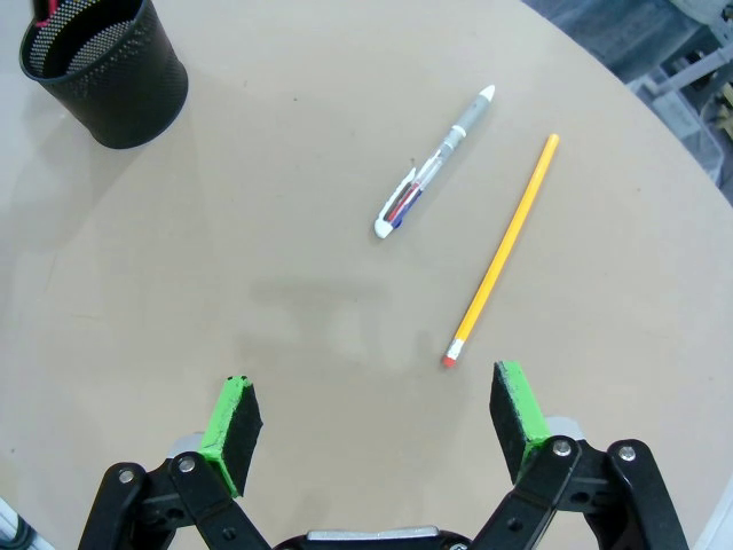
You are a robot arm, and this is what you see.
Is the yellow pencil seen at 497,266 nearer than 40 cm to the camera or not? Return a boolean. True
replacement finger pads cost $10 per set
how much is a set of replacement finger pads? A set costs $10.
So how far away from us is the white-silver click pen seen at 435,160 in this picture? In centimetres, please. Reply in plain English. That's 25.7 cm.
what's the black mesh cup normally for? Holding pens and pencils.
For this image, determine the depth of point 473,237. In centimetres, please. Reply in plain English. That's 26.4 cm.
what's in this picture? A pen, a pencil and a black mesh cup sit on a beige tabletop, with a black and green two-fingered gripper at the bottom.
